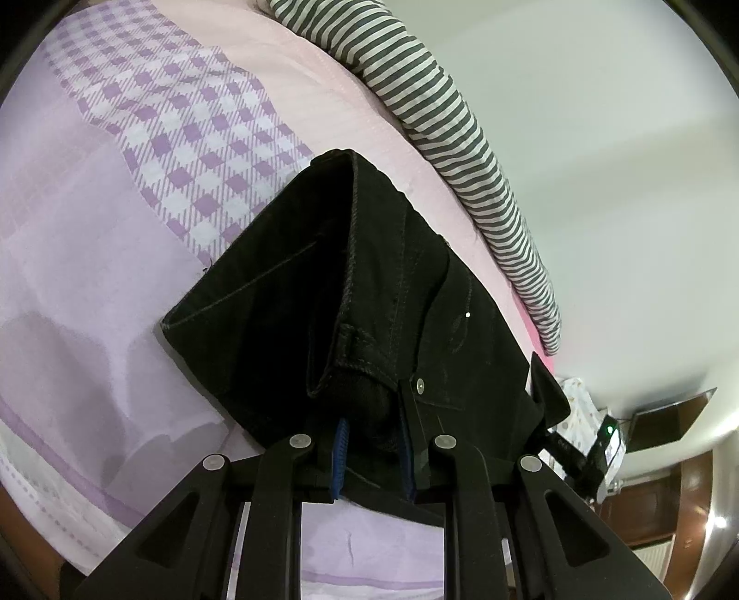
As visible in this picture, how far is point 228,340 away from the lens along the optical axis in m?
0.11

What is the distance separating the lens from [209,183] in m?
0.12

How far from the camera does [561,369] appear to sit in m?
0.94

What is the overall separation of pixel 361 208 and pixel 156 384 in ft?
0.38

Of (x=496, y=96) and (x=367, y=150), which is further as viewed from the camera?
(x=496, y=96)

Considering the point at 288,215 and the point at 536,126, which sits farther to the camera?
the point at 536,126

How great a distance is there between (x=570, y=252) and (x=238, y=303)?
29.02 inches

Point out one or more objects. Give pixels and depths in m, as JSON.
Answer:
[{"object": "pants", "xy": [370, 286], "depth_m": 0.109}]

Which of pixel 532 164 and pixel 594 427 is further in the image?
pixel 594 427

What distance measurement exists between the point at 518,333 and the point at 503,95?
1.516 ft

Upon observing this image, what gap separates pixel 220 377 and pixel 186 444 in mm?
33

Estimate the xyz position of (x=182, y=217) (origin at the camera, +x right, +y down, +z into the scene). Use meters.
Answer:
(-0.090, -0.044, 0.108)

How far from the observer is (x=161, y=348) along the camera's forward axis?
3.62 inches

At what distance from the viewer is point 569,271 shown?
62.0cm

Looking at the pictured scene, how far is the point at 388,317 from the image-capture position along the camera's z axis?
112 millimetres

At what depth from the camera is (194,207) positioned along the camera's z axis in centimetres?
11.3

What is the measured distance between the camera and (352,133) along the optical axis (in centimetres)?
24.1

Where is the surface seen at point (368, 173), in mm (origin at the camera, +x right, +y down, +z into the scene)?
(-2, -73, 138)
